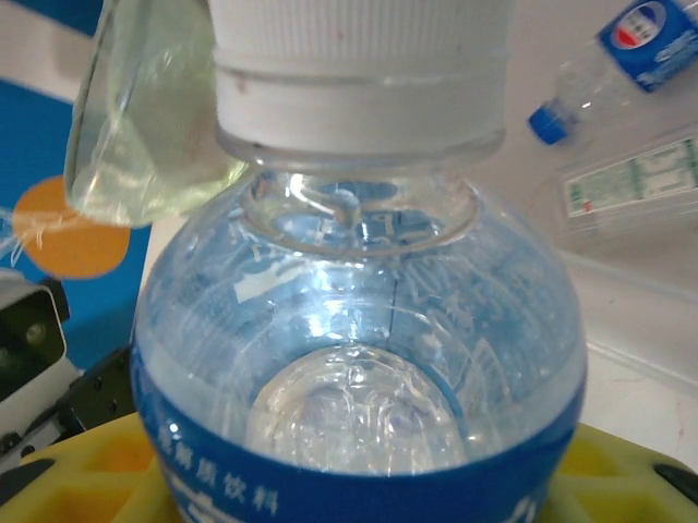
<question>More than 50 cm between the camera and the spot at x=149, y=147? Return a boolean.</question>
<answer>false</answer>
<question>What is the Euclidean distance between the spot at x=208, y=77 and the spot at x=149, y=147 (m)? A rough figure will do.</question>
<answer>~0.08 m</answer>
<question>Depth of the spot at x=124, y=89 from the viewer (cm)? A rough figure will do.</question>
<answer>~34 cm</answer>
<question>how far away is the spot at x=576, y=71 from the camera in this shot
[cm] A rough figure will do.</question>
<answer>~30 cm</answer>
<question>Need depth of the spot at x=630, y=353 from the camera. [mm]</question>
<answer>~287 mm</answer>
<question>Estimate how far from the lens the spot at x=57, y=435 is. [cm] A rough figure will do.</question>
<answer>~20 cm</answer>
